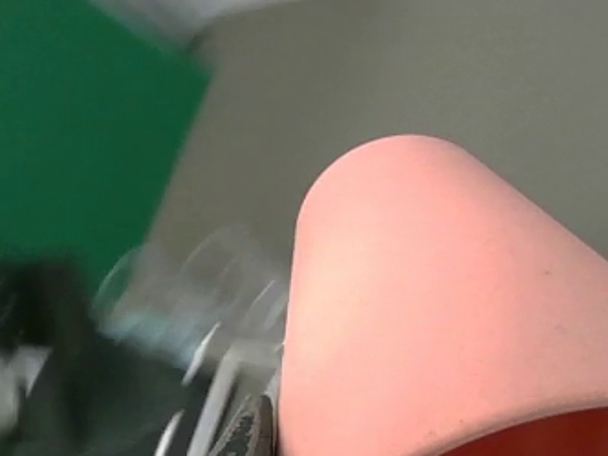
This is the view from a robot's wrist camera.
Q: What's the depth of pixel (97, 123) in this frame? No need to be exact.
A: 79 cm
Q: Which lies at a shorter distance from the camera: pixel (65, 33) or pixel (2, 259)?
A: Pixel (2, 259)
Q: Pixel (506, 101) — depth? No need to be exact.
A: 61 cm
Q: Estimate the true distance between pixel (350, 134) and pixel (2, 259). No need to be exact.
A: 44 cm
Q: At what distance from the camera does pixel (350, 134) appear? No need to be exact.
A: 71 cm
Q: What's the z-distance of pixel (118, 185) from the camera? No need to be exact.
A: 81 cm
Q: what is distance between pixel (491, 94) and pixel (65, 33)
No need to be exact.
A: 44 cm
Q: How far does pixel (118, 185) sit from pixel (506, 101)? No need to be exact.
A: 43 cm
